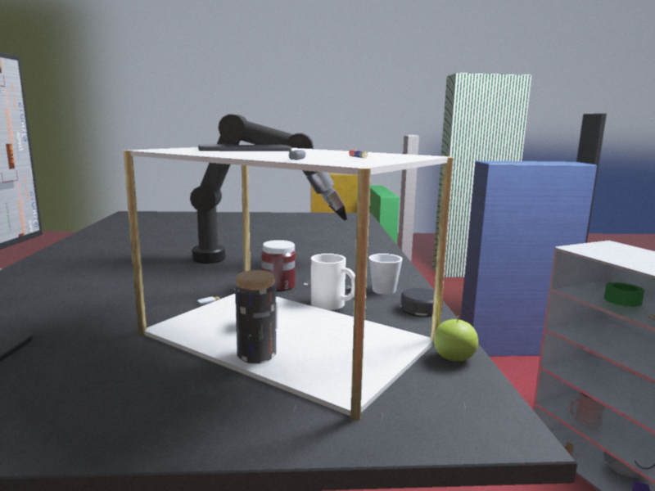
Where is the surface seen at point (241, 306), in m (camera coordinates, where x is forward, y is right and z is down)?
(0.729, -0.128, 0.091)

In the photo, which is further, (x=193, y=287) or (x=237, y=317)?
(x=193, y=287)

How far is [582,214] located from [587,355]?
0.822 metres

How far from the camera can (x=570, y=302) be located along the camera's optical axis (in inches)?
72.30

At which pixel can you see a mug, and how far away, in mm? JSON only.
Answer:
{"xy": [329, 281], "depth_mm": 984}

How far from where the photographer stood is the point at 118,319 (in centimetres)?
93.2

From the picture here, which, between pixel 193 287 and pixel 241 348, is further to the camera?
pixel 193 287

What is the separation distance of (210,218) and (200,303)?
0.347 m

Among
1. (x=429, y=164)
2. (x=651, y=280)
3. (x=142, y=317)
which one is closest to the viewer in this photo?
(x=429, y=164)

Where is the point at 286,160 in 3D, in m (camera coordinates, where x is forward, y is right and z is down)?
(0.639, -0.054, -0.111)

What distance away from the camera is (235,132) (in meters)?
1.226

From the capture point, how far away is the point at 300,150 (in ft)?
2.130

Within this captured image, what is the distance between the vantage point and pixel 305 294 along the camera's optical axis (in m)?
1.089

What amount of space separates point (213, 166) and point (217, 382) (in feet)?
2.272

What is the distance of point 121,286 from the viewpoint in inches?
43.85

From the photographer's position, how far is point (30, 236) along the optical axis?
944 mm

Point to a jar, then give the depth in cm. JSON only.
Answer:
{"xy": [280, 263], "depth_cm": 107.9}

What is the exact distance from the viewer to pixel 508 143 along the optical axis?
3.737 meters

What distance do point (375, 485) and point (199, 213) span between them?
91.3 cm
